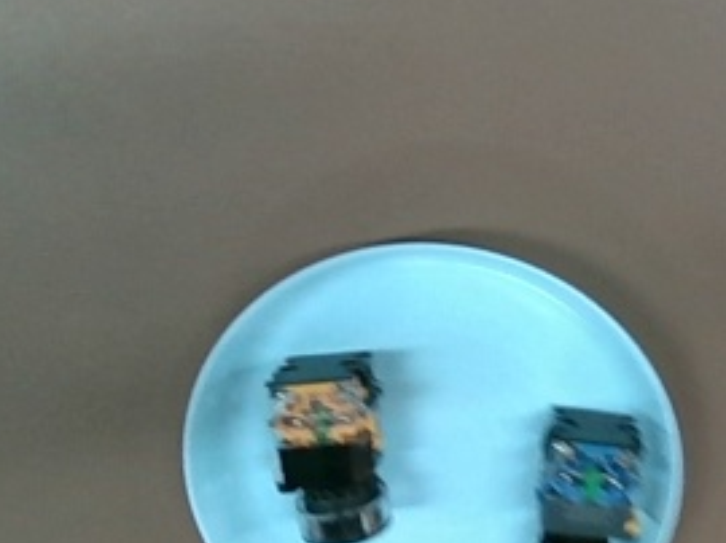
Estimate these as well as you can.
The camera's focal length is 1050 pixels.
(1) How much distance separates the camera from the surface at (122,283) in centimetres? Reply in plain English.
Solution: From the viewpoint of this photo, the surface at (122,283) is 40.4 cm away.
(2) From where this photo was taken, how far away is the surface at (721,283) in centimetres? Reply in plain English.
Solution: As far as I can tell, the surface at (721,283) is 36.4 cm from the camera.
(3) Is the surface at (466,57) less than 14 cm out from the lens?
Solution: no
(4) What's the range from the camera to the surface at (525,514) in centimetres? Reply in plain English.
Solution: The camera sees the surface at (525,514) at a depth of 40.4 cm.
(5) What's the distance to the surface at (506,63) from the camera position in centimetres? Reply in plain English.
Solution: Looking through the camera, the surface at (506,63) is about 35.4 cm away.
